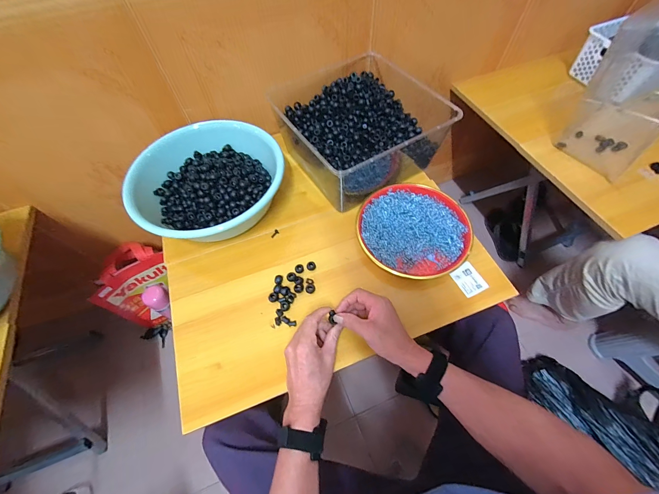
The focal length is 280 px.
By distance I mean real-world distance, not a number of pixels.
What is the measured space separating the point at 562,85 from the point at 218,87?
34.83 inches

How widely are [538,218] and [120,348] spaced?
163.3 centimetres

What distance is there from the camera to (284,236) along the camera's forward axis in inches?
23.60

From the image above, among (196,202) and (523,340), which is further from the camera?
(523,340)

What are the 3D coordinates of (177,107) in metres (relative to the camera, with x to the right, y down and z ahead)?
(-0.310, -0.286, 0.569)

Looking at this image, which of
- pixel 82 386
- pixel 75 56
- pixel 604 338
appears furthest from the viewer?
pixel 82 386

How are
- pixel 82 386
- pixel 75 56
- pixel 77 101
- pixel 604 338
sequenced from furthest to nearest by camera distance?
pixel 82 386
pixel 604 338
pixel 77 101
pixel 75 56

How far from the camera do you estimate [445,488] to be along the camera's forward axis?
0.391 metres

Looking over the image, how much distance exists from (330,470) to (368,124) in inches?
26.63

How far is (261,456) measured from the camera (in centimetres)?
49.4

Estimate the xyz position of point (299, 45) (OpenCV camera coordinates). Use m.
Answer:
(-0.059, -0.404, 0.557)

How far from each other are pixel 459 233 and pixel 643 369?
69.6cm

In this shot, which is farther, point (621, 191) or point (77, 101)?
point (621, 191)

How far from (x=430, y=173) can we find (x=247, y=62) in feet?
2.738

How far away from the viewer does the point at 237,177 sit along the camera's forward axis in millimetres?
570

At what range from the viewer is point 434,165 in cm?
111.5

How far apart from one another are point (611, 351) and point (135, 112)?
133.1 centimetres

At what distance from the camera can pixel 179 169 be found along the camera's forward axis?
0.597 metres

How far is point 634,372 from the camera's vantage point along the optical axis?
74.9cm

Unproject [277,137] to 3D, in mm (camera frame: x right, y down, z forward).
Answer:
(-123, -260, 661)

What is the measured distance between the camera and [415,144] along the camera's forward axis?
57.6 cm

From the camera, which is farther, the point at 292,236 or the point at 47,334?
the point at 47,334

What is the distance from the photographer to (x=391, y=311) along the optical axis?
0.416 meters
